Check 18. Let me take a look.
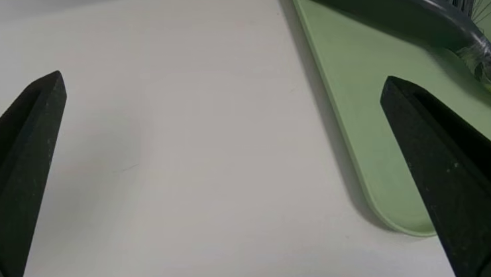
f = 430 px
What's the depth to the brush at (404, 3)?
It's 298 mm away.
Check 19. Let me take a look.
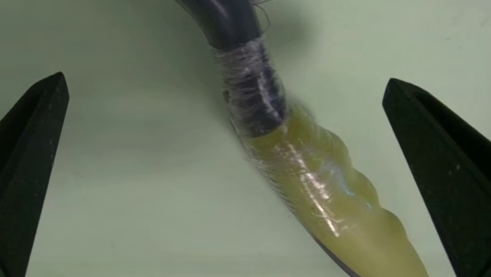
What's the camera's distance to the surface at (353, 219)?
That's 159 mm.
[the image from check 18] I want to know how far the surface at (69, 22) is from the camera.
Its depth is about 300 mm.
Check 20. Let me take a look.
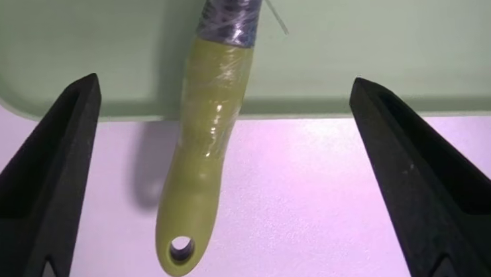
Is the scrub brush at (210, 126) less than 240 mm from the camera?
Yes.
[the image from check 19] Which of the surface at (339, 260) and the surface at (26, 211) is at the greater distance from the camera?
Farther: the surface at (339, 260)
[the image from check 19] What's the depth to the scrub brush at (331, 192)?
Close to 151 mm.
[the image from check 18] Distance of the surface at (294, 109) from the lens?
It's 311 mm away.
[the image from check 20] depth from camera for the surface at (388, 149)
That's 110 mm.
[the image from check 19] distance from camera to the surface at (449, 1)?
The surface at (449, 1) sits about 168 mm away.
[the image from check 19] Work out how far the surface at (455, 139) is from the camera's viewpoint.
The depth is 100 mm.
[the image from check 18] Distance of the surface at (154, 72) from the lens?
Its depth is about 302 mm.
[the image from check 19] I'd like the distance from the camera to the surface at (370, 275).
I'd estimate 170 mm.
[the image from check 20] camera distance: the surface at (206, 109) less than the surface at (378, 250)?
Yes.
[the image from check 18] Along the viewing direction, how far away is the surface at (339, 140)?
Somewhere near 311 mm.
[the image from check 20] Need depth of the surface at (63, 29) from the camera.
Its depth is about 196 mm.
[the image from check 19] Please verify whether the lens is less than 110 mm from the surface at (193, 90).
No.
